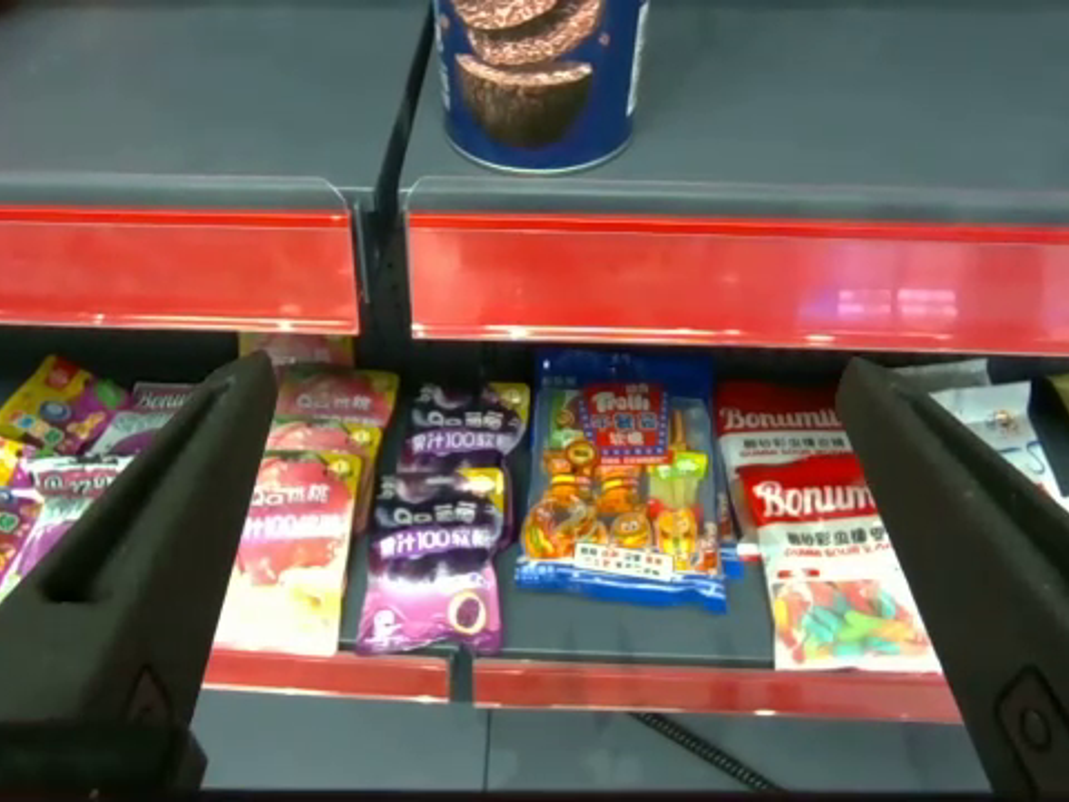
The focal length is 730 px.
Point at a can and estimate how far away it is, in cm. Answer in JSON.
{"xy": [540, 56], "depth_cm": 20.4}
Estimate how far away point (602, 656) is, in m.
0.541
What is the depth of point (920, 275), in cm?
22.2
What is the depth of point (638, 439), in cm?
61.4
